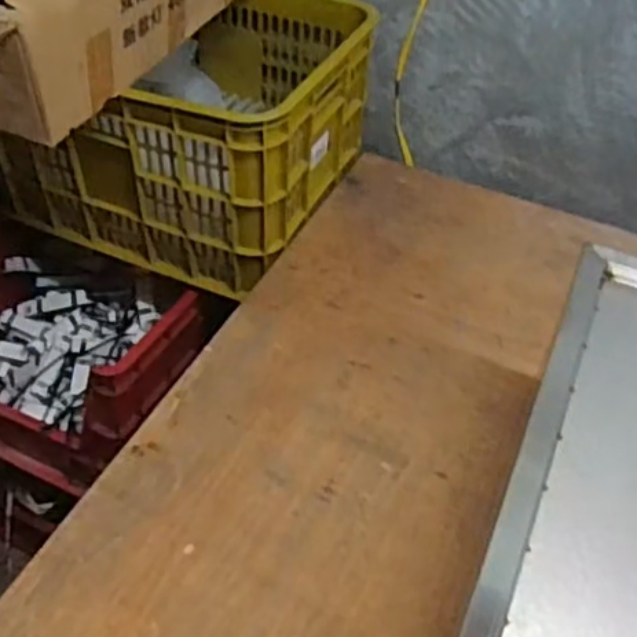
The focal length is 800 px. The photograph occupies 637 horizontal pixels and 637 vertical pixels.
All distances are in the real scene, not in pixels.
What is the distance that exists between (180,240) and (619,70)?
2.165 feet

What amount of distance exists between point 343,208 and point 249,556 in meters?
0.580

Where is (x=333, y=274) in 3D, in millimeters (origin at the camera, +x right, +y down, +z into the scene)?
(20, -61, 1089)

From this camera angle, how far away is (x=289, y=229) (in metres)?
1.133

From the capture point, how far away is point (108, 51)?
2.959 ft

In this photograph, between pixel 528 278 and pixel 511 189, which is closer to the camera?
pixel 528 278

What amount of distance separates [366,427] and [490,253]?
0.375 meters

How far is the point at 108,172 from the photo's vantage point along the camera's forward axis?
1.102 metres

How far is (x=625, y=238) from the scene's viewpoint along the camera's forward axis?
1220 millimetres

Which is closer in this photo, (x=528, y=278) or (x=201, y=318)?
(x=528, y=278)

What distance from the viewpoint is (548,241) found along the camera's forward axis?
117.5cm

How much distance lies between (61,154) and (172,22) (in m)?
0.256

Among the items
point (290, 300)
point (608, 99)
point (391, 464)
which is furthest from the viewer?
point (608, 99)

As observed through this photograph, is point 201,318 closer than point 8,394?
Yes

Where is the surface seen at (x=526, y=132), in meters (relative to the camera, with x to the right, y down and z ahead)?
(0.319, -0.287, 1.231)

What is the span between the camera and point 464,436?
897 millimetres

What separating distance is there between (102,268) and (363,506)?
29.50 inches

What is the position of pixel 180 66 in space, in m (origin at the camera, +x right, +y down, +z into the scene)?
(-0.231, -0.423, 1.307)

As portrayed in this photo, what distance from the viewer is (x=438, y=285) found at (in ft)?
3.573

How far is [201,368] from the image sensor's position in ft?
3.104

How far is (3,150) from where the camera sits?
1.174 m

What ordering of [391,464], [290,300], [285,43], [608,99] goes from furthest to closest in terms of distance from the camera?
1. [285,43]
2. [608,99]
3. [290,300]
4. [391,464]

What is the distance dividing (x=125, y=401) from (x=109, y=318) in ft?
0.830
